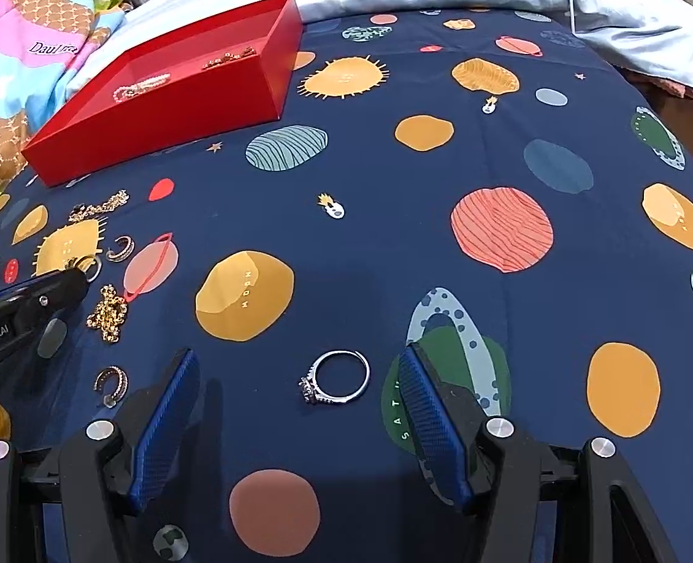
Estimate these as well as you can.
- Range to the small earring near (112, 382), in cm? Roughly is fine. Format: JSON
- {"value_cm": 14}
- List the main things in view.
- Ring, gold-toned jewelry, red box, printed cloth, gripper jaws
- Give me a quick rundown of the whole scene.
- A dark blue cloth with a space print is spread out, with a silver-coloured ring lying on it between the gripper's open jaws. More small jewelry pieces are scattered on the left, and an open red box with a few more pieces sits behind them. Light blue and multicoloured fabric shows along the back.
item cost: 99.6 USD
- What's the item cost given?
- 99.6 USD
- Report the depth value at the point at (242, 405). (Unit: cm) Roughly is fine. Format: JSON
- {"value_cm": 13}
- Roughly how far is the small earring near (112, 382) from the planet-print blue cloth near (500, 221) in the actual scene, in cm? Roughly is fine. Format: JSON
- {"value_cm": 18}
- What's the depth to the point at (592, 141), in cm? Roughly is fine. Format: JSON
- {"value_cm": 18}
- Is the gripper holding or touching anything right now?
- No, the jaws are open and empty
